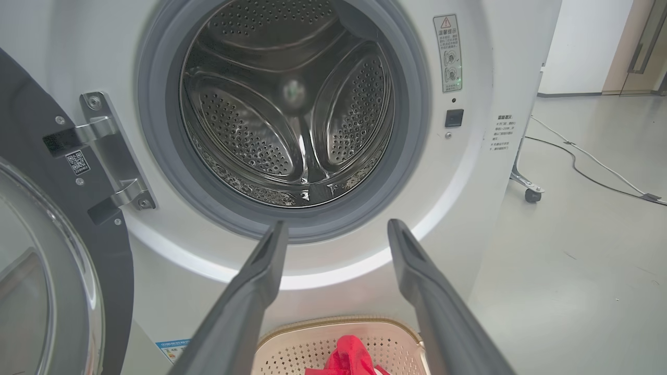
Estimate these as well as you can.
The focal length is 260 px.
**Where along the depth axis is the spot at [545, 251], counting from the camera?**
73.2 centimetres, roughly.

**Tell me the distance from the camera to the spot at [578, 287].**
I'd estimate 63.0 centimetres.

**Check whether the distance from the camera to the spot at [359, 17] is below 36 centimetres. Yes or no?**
yes

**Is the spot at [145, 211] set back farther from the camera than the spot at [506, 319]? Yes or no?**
no

